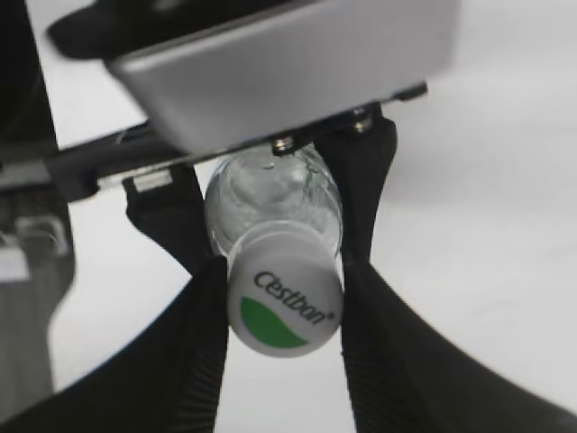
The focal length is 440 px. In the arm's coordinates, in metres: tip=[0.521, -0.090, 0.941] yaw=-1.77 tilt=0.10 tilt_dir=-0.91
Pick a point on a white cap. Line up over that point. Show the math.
White cap: pixel (286, 302)
Where the gripper would land: (286, 292)
Error right in the picture ≈ 0.000 m
Error up in the picture ≈ 0.002 m
Picture right, in the arm's axes = (cos(yaw), sin(yaw)) = (cos(-1.77), sin(-1.77)) = (-0.198, -0.980)
Picture up, in the arm's axes = (-sin(yaw), cos(yaw)) = (0.980, -0.198)
Move = error right · picture right + error up · picture up = 0.000 · (-0.198, -0.980) + 0.002 · (0.980, -0.198) = (0.002, 0.000) m
Target = tip + move = (0.521, -0.090) + (0.002, 0.000) = (0.523, -0.090) m
Distance to move = √(0.002² + 0.000²) = 0.002 m
Lined up before moving (within 0.02 m)? 0.002 < 0.02, so yes
